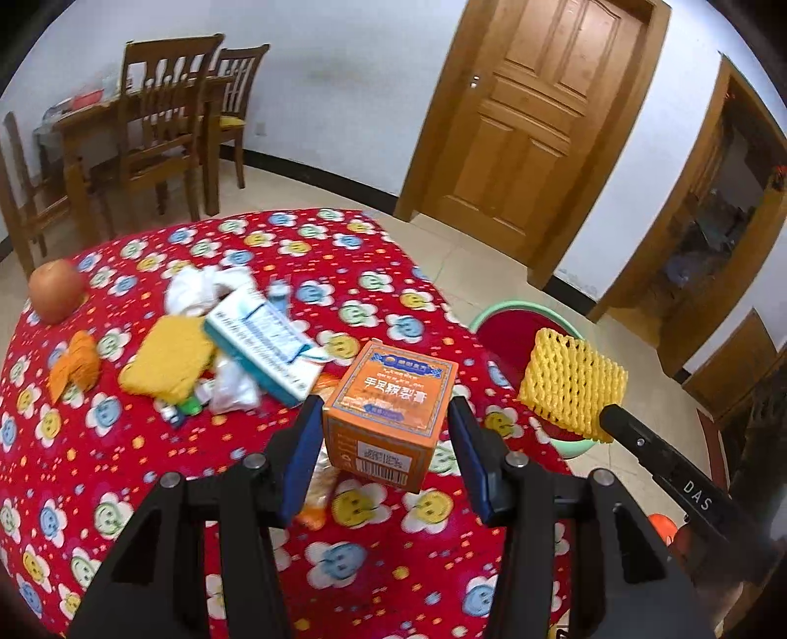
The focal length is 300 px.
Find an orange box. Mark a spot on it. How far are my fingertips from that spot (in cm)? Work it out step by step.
Where the fingertips would meet: pixel (389, 404), depth ≈ 13.1 cm
Orange box: pixel (389, 411), depth ≈ 10.8 cm
Forward = object depth − fingertip depth = 10.8 − 13.1 = -2.3 cm
Right of the fingertips ≈ 0.0 cm
Down from the fingertips ≈ -0.3 cm
Distance = √(forward² + right² + down²) = √((-2.3)² + 0.0² + (-0.3)²) = 2.3 cm
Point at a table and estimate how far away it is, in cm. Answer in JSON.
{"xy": [148, 467], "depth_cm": 14.2}
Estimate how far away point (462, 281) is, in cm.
144.0
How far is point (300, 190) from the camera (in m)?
1.689
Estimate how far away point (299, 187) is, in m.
1.725
